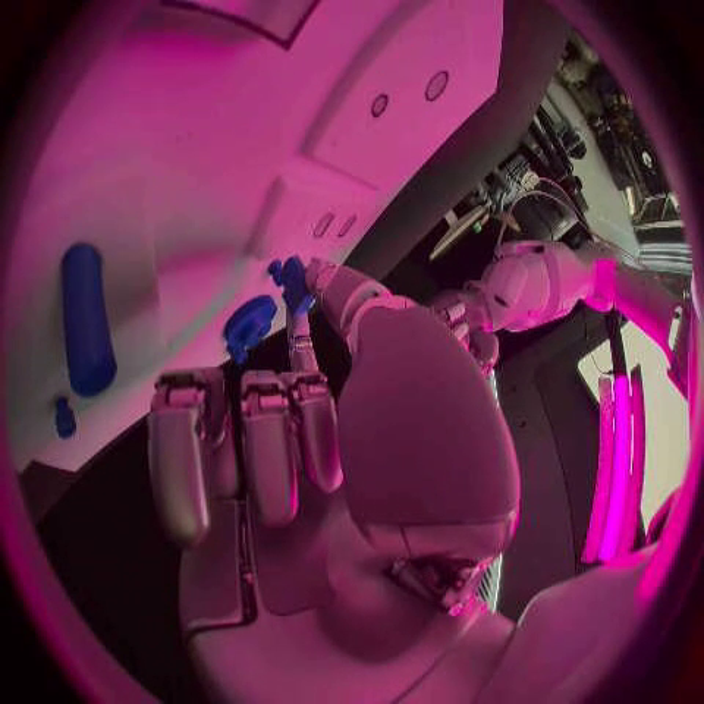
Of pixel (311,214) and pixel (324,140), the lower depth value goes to pixel (324,140).
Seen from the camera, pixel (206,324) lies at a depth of 14 cm.
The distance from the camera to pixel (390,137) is 11 cm.
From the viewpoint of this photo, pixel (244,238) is 10 cm away.
